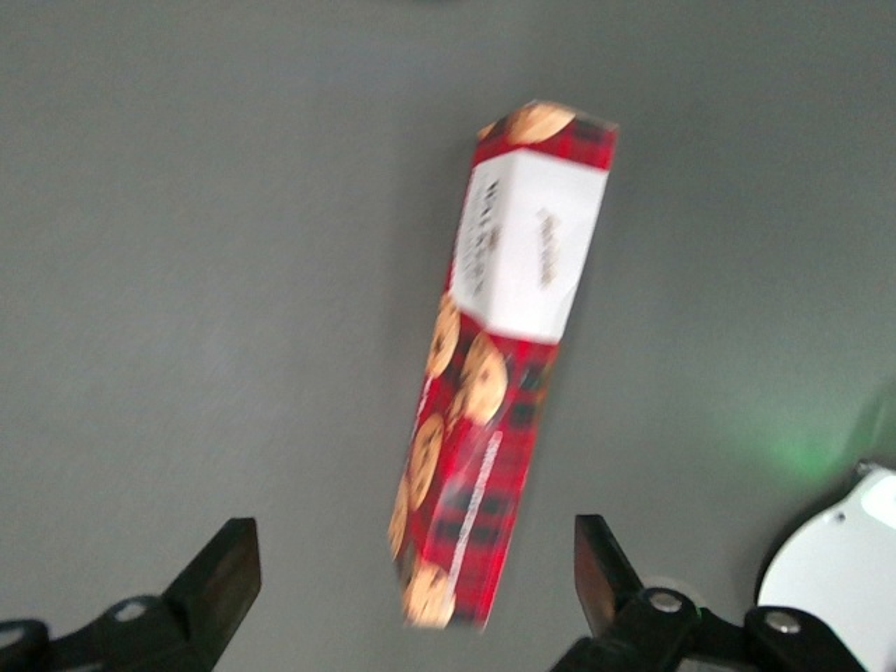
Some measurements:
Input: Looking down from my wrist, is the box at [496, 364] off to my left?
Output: No
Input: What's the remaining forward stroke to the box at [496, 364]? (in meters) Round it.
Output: 0.07m
